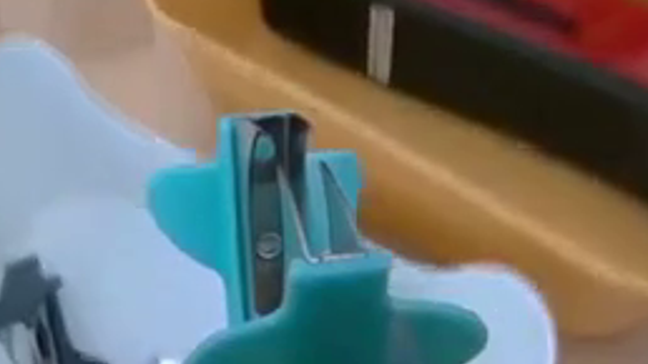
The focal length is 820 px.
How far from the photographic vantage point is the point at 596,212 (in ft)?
0.979

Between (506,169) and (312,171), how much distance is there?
0.688 ft

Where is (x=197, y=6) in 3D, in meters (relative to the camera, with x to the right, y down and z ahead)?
(-0.046, -0.062, 0.298)

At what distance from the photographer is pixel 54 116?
0.887 ft

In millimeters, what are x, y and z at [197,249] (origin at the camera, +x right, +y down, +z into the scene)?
(-18, 10, 116)

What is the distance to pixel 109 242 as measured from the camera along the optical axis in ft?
0.985

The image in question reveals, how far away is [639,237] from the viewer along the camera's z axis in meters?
0.292

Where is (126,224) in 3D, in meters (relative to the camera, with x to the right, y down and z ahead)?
(-0.075, 0.016, 0.303)

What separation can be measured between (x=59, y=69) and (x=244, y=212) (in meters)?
0.165

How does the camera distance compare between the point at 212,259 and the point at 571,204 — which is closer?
the point at 212,259

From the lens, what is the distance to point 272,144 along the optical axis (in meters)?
0.112

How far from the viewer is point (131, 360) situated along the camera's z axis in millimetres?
277

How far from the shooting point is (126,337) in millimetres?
282

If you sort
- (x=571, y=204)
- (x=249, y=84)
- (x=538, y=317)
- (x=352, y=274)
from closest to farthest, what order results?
(x=352, y=274), (x=538, y=317), (x=249, y=84), (x=571, y=204)

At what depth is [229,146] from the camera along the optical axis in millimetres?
112

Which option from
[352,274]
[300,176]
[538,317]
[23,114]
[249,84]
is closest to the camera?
[352,274]

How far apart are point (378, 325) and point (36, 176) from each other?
235 millimetres

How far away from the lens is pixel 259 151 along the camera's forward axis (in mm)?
112

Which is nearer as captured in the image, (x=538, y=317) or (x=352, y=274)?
(x=352, y=274)

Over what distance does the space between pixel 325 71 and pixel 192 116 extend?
5.6 centimetres

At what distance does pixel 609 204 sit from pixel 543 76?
0.055m

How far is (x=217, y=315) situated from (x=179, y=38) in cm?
9.6

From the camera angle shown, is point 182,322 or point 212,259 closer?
point 212,259
